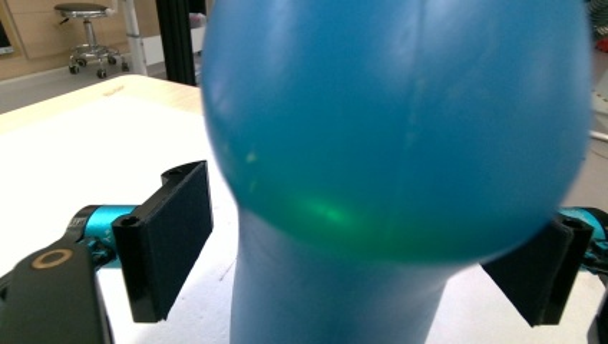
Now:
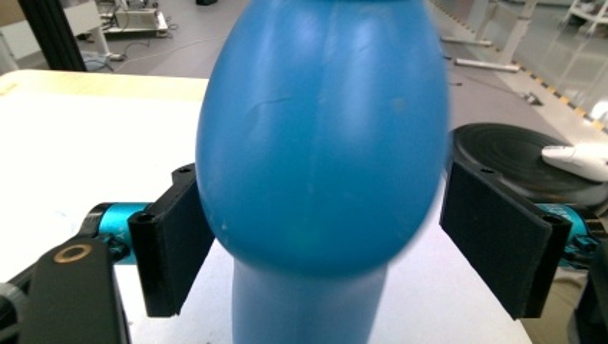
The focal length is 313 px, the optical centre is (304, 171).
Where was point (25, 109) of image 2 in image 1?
[116, 113]
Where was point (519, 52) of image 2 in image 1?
out of view
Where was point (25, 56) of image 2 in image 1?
[153, 64]
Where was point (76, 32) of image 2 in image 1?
[195, 49]
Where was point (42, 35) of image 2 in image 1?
[168, 48]
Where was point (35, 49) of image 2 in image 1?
[161, 59]
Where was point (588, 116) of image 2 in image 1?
out of view
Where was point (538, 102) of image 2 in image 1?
out of view
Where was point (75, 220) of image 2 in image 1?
hidden
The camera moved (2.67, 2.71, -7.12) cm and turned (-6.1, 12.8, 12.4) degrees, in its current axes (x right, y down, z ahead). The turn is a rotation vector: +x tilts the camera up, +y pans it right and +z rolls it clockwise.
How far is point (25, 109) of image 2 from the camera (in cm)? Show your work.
Same point in image 1: (116, 113)
Lens distortion: small
Without the rotation = (116, 113) rotated by (6.1, -12.8, -12.4) degrees = (-16, 123)
Shift in x = -16 - 25 = -41 px
Pixels from centre = -16 - 304 = -320 px
Depth = (focal length · move right - pixels from centre · move ahead) / shift = (313 · 2.67 - (-320) · (-7.12)) / (-41) = (835.71 - 2278.4) / (-41) = -1442.69 / (-41) = 35.2 cm
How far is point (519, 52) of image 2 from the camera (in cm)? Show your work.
Same point in image 1: out of view, so can't triangulate
Depth by eye ≈ 302.5 cm
